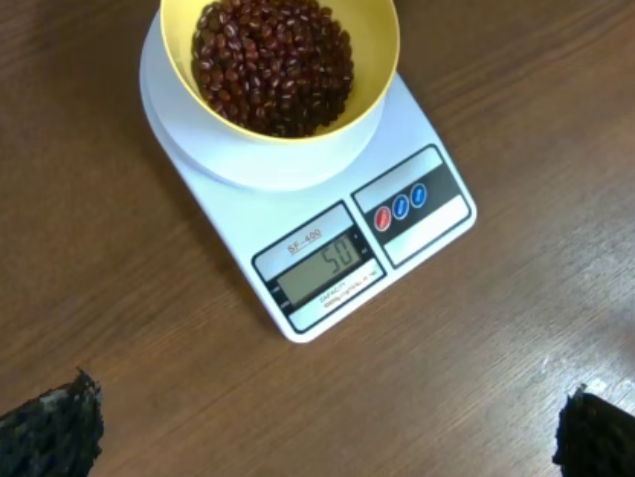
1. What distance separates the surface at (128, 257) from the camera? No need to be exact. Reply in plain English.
I'd estimate 304 mm.
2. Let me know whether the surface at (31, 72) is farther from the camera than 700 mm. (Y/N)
N.
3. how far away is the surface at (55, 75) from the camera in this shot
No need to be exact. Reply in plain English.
Around 309 mm.
